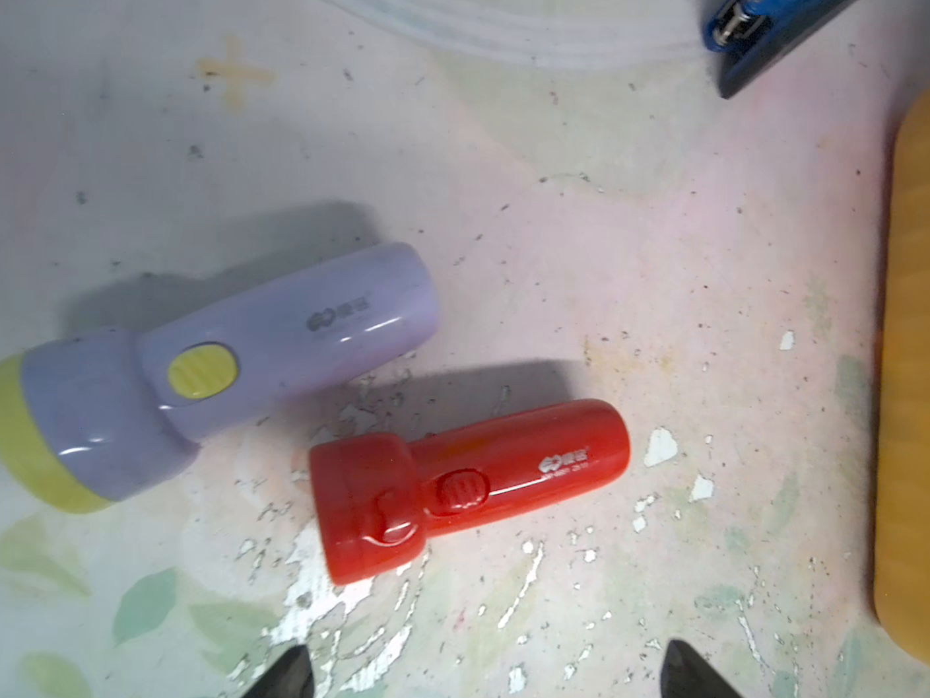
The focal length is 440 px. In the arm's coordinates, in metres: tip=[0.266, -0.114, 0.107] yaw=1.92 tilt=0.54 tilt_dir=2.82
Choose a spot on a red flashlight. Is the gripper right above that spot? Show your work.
Red flashlight: at (468, 483)
Spot straight below the gripper: (426, 549)
Error right in the picture ≈ 0.014 m
Error up in the picture ≈ 0.019 m
Picture right, in the arm's axes = (cos(yaw), sin(yaw)) = (cos(1.92), sin(1.92)) = (-0.342, 0.940)
Picture up, in the arm's axes = (-sin(yaw), cos(yaw)) = (-0.940, -0.342)
Move = error right × picture right + error up × picture up = 0.014 × (-0.342, 0.940) + 0.019 × (-0.940, -0.342) = (-0.023, 0.007) m
Goal = tip + move = (0.266, -0.114) + (-0.023, 0.007) = (0.243, -0.107) m
Length of the move = √((-0.023)² + 0.007²) = 0.024 m
Lined up (within 0.02 m)? 0.024 ≥ 0.02, so no
